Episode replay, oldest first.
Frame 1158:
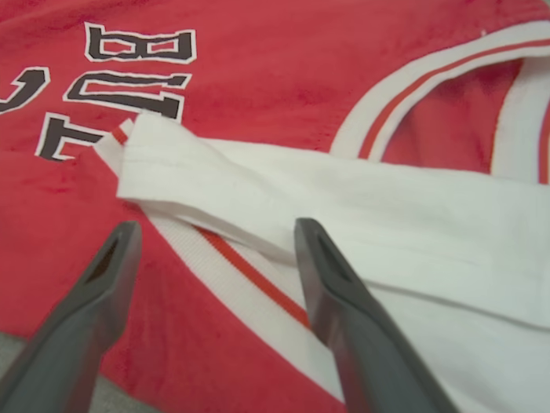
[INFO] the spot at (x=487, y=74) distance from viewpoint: 16.9 cm.
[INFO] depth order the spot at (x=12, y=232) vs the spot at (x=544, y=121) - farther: The spot at (x=544, y=121).
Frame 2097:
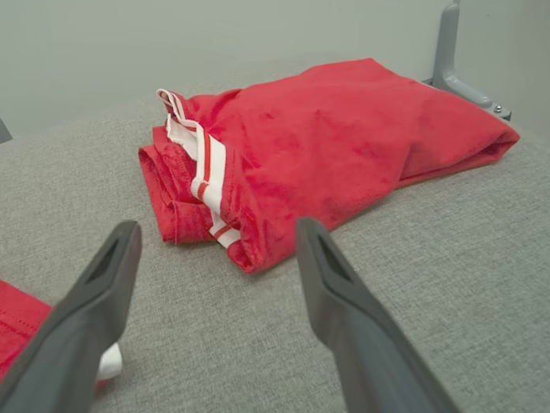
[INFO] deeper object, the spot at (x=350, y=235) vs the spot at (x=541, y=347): The spot at (x=350, y=235).
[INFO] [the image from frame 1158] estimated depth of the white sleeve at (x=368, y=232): 12.3 cm.
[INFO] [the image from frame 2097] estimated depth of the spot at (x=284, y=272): 20.5 cm.
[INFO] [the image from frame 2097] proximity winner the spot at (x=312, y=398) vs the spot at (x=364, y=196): The spot at (x=312, y=398).
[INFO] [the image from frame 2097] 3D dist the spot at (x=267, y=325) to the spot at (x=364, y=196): 9.0 cm.
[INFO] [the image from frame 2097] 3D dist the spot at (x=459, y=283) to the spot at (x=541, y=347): 3.8 cm.
